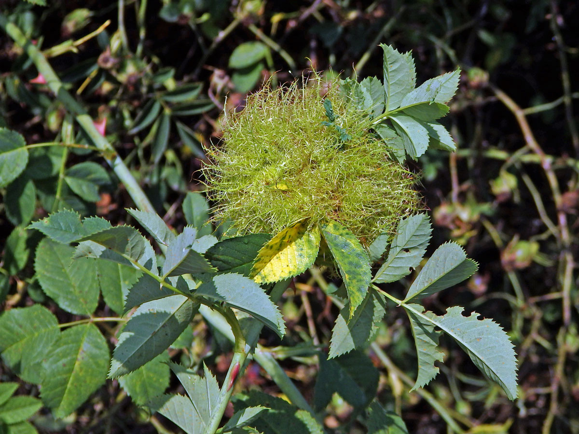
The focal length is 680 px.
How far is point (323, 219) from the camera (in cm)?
17.7
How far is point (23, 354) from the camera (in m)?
0.22
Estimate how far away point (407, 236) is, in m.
0.18
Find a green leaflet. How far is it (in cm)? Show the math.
Pixel: (478, 344)
Edges: (403, 304), (516, 375)
Size in the image = sqrt((516 - 403)^2 + (375 - 304)^2) = 133 px
Physical size: about 3.5 cm
Depth = focal length * physical size / size in the image = 680 * 3.5 / 133 = 17.9 cm
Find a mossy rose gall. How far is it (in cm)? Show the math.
Pixel: (305, 165)
Edges: (213, 148), (416, 193)
Size in the image = sqrt((416 - 213)^2 + (193 - 148)^2) = 208 px
Physical size: about 5.6 cm
Depth = focal length * physical size / size in the image = 680 * 5.6 / 208 = 18.3 cm
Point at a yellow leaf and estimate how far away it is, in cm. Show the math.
Pixel: (287, 253)
Edges: (254, 280), (317, 228)
Size in the image = sqrt((317 - 254)^2 + (280 - 228)^2) = 82 px
Physical size: about 2.1 cm
Depth = focal length * physical size / size in the image = 680 * 2.1 / 82 = 17.4 cm
